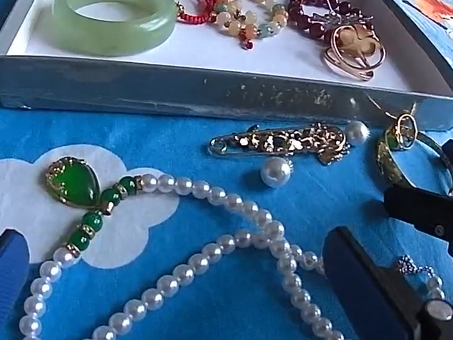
Q1. How wide is the green stone at (70,179), so I know how far to open the claw?
A1. 2.4 centimetres.

Q2. Could you estimate how far the green stone at (70,179) is from the camera?
A. 25.9 centimetres
B. 44.4 centimetres
C. 76.3 centimetres
D. 15.1 centimetres
A2. D

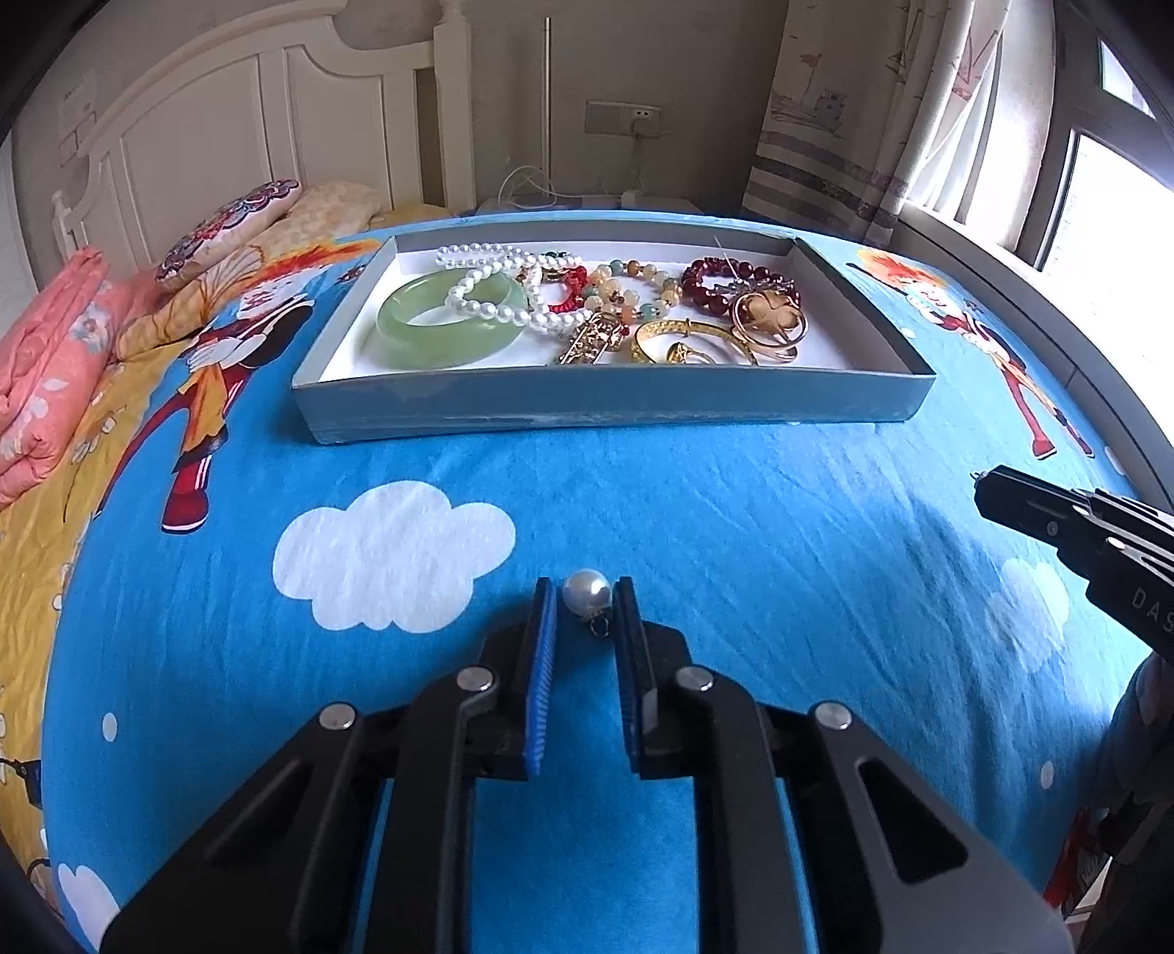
Q3. How wide is the pearl pendant at (585,591), so I know how far to open the claw?
A3. 1.3 centimetres.

Q4. Could you estimate how far the shallow grey box at (348,398) is from the camera?
A. 15.1 centimetres
B. 8.2 centimetres
A4. A

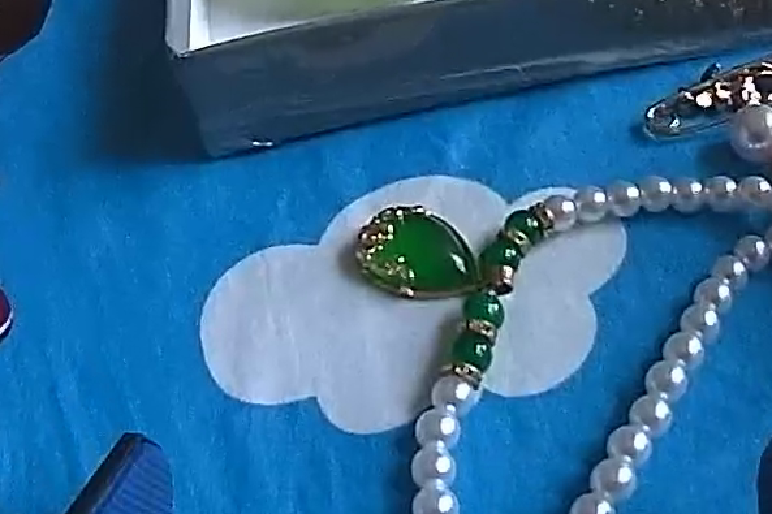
Q5. How wide is the green pendant at (406,250), so I know how far to open the claw?
A. 2.5 centimetres
B. 4.4 centimetres
A5. A

Q6. Could you estimate how far the green pendant at (406,250) is from the camera?
A. 32.6 centimetres
B. 16.5 centimetres
C. 45.9 centimetres
D. 23.2 centimetres
A6. B

